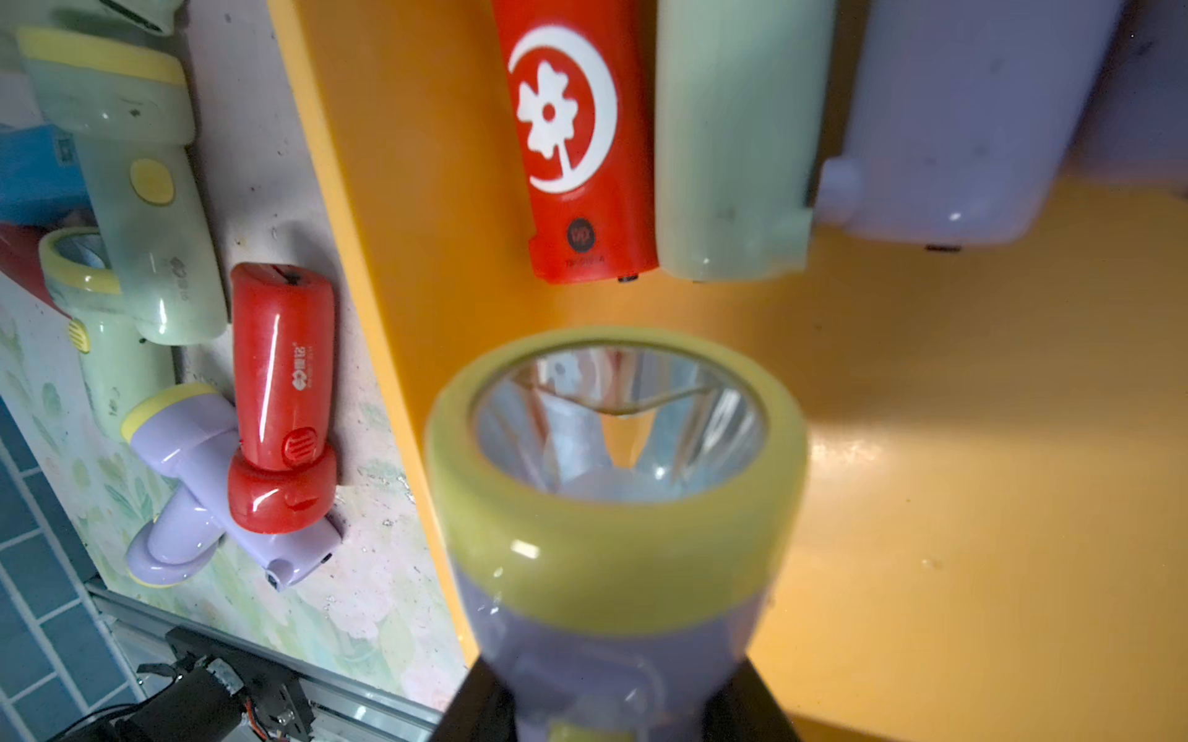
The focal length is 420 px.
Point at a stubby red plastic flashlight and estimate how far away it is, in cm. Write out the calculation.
Position in the image: (282, 477)
Edge pixels: (282, 532), (285, 265)
Apparent size = sqrt((285 - 282)^2 + (532 - 265)^2) = 267 px
Physical size: about 12.4 cm
Distance from the camera = focal length * physical size / apparent size = 420 * 12.4 / 267 = 19.5 cm
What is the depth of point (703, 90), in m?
0.09
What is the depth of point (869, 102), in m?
0.08
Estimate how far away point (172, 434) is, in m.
0.23
